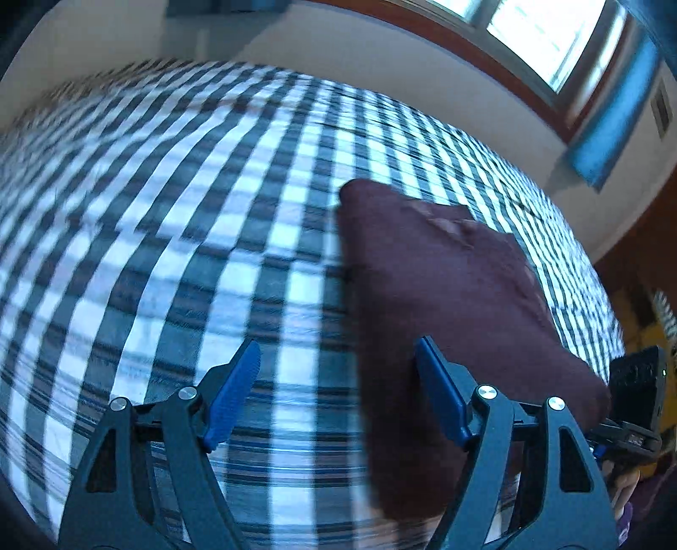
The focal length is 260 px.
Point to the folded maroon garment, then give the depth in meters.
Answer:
(444, 288), 0.159 meters

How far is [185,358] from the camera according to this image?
118 mm

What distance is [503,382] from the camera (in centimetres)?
12.3

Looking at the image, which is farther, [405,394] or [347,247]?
[347,247]

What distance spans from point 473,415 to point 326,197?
0.210 meters

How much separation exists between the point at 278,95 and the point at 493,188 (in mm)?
390

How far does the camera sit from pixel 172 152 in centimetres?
20.0

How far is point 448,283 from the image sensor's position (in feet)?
0.533

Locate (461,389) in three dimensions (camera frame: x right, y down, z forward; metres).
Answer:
(0.043, 0.040, 0.077)

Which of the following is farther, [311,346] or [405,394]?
[311,346]

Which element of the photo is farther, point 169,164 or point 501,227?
point 501,227

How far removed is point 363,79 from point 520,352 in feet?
2.300

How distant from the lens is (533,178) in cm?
81.6

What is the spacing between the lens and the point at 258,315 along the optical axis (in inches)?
5.88

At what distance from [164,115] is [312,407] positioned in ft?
1.187

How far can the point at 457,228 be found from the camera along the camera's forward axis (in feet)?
0.735

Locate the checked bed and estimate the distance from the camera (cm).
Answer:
(178,237), 15.7 cm

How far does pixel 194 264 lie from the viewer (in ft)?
0.497

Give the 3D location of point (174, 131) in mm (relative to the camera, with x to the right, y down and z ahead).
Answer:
(-187, -162, 219)
